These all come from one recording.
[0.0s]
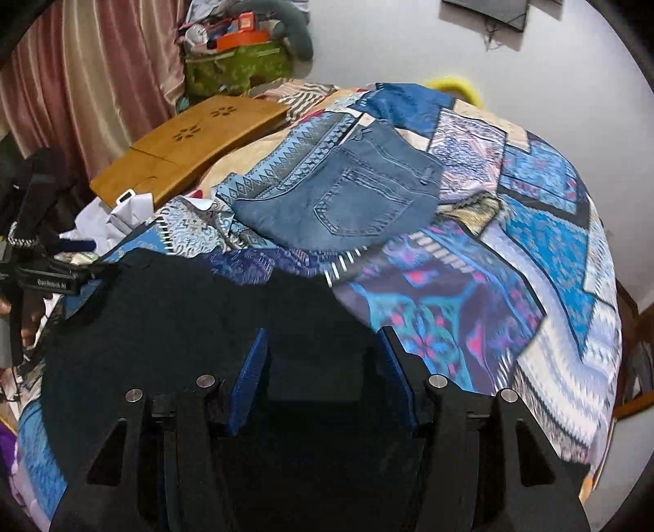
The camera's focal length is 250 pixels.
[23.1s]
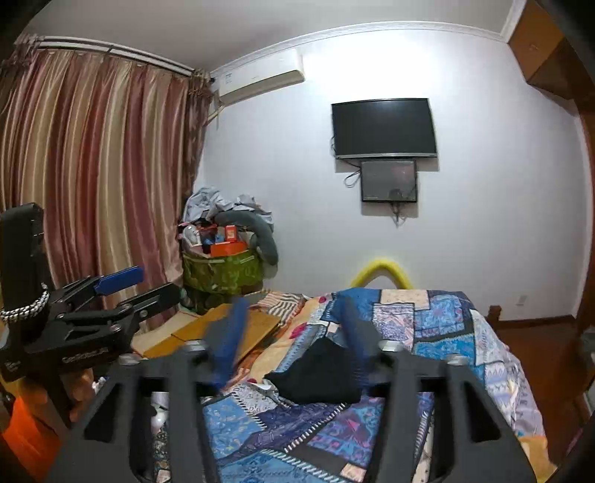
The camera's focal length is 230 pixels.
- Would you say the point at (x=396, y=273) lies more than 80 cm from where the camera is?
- yes
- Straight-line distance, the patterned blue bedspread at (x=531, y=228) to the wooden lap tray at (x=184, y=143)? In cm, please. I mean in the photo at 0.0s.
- 70 cm
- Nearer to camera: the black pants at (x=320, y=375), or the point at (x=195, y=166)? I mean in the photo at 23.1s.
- the black pants at (x=320, y=375)
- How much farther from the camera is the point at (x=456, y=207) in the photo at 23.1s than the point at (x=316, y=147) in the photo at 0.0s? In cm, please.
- 85 cm
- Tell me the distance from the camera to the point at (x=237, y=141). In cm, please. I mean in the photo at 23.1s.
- 195 cm
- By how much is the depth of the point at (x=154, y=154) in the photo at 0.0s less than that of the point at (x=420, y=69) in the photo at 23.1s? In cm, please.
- 66 cm
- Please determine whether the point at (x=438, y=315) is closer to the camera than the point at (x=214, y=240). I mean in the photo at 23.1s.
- yes
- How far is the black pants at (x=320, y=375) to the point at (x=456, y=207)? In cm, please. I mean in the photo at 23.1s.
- 144 cm
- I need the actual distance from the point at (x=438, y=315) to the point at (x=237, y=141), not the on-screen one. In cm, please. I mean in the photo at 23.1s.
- 204 cm
